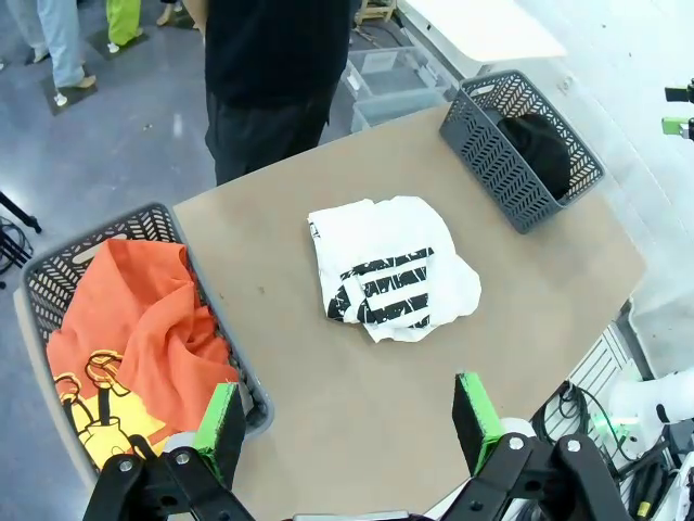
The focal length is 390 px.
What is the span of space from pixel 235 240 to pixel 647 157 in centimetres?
185.4

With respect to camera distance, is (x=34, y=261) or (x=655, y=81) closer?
(x=34, y=261)

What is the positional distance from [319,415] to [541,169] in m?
0.555

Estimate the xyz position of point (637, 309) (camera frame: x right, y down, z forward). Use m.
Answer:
(1.641, 0.271, 1.749)

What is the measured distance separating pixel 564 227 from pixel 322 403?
61.2 centimetres

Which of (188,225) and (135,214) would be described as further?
(188,225)

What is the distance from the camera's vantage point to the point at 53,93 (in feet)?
5.197

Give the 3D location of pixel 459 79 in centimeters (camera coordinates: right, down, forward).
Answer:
(72.0, -113.4, 220.1)

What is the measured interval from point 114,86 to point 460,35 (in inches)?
67.97

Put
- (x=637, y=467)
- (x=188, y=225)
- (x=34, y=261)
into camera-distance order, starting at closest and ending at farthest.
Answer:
1. (x=34, y=261)
2. (x=188, y=225)
3. (x=637, y=467)

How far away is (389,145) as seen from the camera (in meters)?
0.715

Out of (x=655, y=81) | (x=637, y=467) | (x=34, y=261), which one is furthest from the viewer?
(x=655, y=81)

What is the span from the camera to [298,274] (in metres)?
0.581

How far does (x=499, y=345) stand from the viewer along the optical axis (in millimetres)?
606

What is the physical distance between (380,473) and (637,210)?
6.149ft

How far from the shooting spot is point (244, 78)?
688mm

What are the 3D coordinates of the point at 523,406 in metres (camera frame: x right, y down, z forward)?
(0.298, 0.241, 0.575)

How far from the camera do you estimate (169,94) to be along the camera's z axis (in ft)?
5.632

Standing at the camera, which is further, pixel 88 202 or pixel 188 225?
pixel 88 202

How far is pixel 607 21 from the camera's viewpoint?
48.83 inches

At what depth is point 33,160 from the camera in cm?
142.3

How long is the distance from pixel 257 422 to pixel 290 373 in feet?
0.420

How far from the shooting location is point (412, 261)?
559 millimetres
